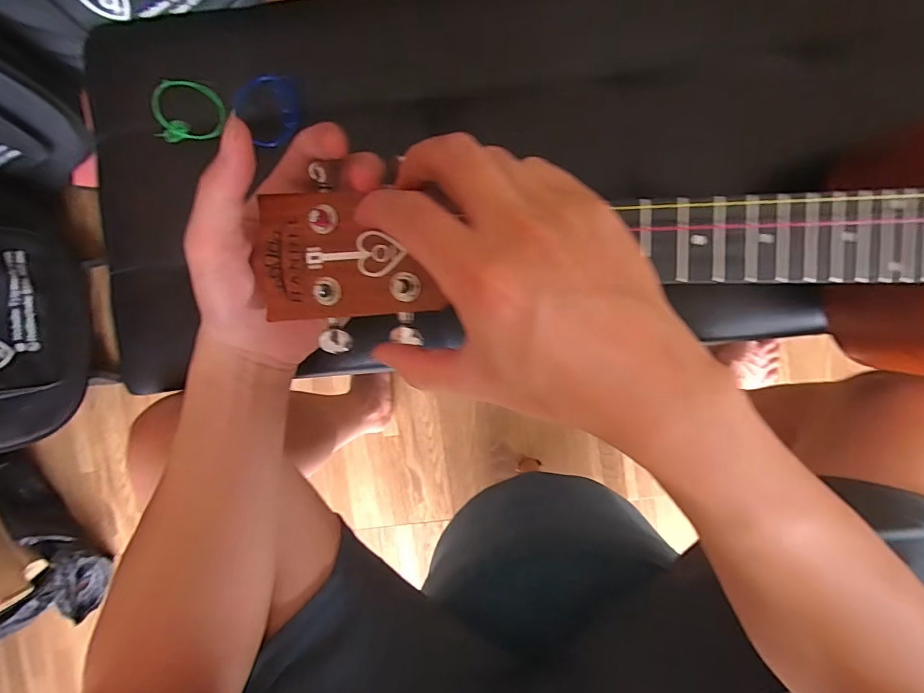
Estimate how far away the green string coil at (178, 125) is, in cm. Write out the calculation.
Endpoints: (150, 110), (227, 110)
Real span: about 5.7 cm
Apparent span = 227 - 150 = 77 px
Focal length: about 450 px
Depth = focal length * real span / apparent span = 450 * 5.7 / 77 = 33.3 cm
